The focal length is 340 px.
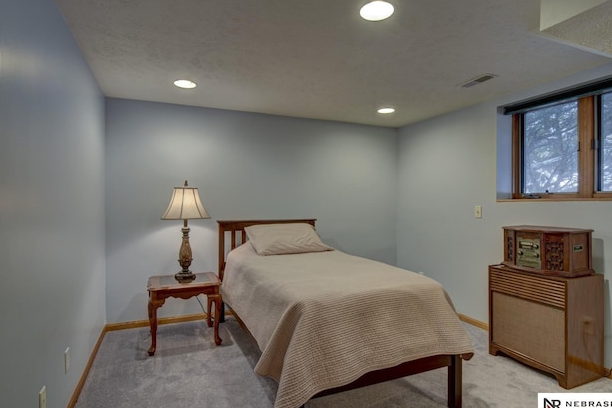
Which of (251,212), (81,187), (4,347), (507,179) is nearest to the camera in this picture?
(4,347)

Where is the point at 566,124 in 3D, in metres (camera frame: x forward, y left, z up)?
(2.68, -2.05, 0.62)

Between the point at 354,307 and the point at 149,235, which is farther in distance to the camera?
the point at 149,235

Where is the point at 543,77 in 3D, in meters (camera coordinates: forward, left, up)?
(2.59, -1.81, 0.96)

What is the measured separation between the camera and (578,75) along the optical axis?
248cm

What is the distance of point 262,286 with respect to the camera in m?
2.22

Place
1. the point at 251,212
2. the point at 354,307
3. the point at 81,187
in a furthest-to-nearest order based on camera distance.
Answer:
1. the point at 251,212
2. the point at 81,187
3. the point at 354,307

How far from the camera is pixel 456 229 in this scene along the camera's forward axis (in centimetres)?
354

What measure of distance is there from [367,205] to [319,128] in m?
1.11

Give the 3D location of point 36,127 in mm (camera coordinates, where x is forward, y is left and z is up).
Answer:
(1443, 1120, 318)

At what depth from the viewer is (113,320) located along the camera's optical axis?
3.22 metres

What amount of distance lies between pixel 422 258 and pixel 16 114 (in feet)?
12.4

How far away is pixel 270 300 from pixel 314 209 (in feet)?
6.70

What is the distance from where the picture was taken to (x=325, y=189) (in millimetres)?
4048

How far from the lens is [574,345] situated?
219 cm

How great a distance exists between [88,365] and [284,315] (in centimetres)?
161

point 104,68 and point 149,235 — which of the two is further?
point 149,235

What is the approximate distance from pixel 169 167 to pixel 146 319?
4.84 feet

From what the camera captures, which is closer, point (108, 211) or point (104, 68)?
point (104, 68)

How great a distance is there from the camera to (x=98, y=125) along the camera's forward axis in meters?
2.83

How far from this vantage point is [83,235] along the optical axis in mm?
2268

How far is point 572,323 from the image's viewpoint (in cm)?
219

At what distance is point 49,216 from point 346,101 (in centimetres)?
251
